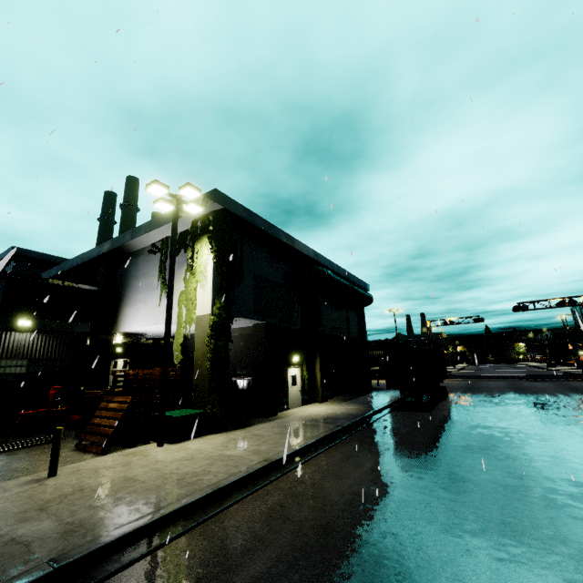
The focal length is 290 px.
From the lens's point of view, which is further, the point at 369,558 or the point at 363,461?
the point at 363,461

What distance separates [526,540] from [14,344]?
20.0 metres

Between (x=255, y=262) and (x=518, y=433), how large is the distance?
1419 cm

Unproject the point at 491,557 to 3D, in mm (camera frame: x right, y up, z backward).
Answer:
(2982, -3960, -4348)

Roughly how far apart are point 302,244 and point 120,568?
1750 centimetres

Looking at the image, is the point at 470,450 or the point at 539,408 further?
the point at 539,408

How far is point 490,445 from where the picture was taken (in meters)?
9.77

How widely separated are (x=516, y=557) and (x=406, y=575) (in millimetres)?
1770

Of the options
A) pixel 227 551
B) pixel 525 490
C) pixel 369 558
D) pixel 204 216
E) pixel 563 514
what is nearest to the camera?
pixel 369 558

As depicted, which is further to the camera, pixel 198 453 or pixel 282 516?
pixel 198 453

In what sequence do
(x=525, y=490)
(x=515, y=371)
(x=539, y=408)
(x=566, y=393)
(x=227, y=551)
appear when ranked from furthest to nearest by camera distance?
1. (x=515, y=371)
2. (x=566, y=393)
3. (x=539, y=408)
4. (x=525, y=490)
5. (x=227, y=551)

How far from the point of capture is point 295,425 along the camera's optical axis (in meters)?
12.9

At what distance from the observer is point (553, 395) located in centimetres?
2102

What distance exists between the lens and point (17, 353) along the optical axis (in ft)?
47.3

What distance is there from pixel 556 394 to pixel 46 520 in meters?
29.0

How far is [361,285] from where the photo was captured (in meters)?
29.0

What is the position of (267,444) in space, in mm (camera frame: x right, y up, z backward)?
(-833, -5263, -10055)

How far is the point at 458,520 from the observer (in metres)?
5.36

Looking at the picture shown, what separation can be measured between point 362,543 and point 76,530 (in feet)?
15.9

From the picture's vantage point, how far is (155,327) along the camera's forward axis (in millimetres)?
16516

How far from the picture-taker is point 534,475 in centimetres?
721

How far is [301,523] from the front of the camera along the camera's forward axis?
547 centimetres

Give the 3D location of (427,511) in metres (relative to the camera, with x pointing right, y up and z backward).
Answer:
(2.67, -4.32, -5.72)
